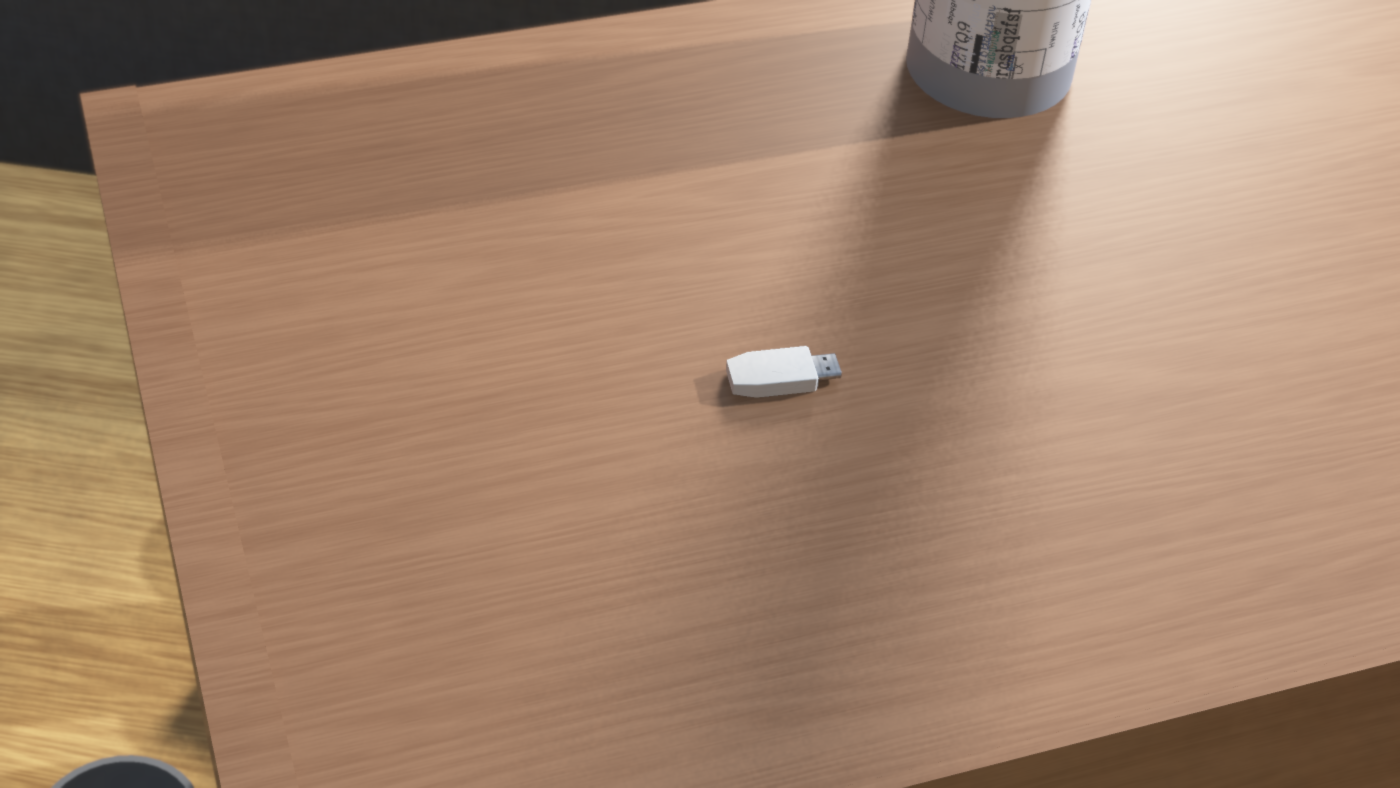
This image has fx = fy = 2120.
Please verify whether the lens is less than 10 inches from the plug at <780, 371>.
No
Please verify whether the lens is less than 17 inches from point <1054, 308>.
No
Please verify whether the lens is less than 9.5 inches from point <219, 224>.
No
